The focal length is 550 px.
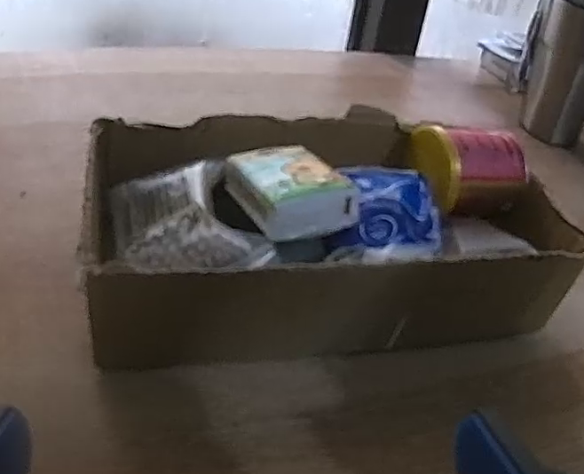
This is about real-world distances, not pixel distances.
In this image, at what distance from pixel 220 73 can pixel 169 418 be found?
0.38 m

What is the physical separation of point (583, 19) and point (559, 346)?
32.6cm

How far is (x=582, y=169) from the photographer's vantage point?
50.0cm

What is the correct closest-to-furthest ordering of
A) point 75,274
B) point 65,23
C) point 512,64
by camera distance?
point 75,274
point 65,23
point 512,64

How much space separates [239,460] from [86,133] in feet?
0.93

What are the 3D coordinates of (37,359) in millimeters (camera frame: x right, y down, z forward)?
(-121, 58, 236)

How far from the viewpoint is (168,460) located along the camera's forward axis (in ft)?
0.70

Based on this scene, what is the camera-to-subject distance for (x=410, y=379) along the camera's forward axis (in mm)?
269

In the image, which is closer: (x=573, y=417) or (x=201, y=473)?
(x=201, y=473)

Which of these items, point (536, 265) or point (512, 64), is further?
point (512, 64)

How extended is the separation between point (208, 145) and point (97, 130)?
0.209ft

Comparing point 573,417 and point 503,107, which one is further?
point 503,107

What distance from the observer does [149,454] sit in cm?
21.3

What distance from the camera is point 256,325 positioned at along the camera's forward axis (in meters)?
0.23

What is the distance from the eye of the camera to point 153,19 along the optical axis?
596 mm

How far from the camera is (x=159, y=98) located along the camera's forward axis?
45.9cm

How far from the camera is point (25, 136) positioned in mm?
379

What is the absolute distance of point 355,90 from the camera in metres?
0.54

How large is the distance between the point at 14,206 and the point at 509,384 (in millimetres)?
317

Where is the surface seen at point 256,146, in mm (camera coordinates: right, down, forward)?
(-20, -52, 313)

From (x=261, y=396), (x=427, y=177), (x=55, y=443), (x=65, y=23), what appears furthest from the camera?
(x=65, y=23)

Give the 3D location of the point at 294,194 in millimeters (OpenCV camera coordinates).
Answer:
(1, -19, 248)

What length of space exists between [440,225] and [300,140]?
95 mm
